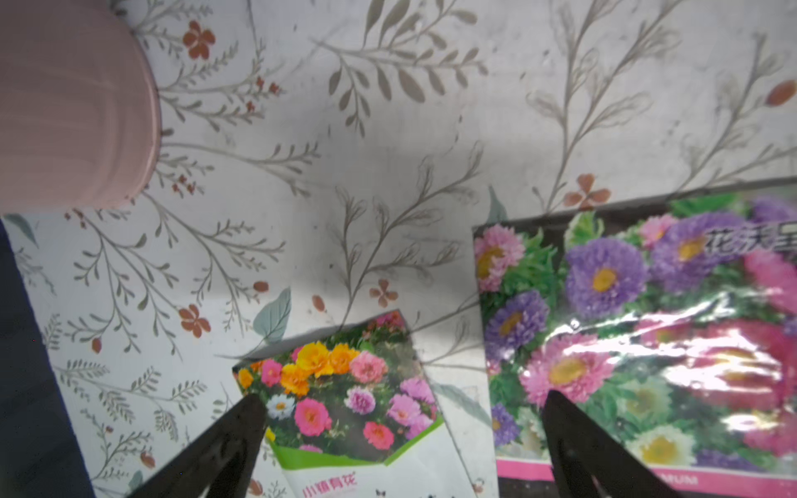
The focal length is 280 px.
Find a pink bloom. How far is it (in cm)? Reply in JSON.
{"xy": [499, 247], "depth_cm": 11.1}
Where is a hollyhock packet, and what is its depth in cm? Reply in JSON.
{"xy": [358, 438], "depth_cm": 14.4}
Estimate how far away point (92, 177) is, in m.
0.117
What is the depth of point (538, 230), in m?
0.107
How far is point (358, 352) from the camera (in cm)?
13.1
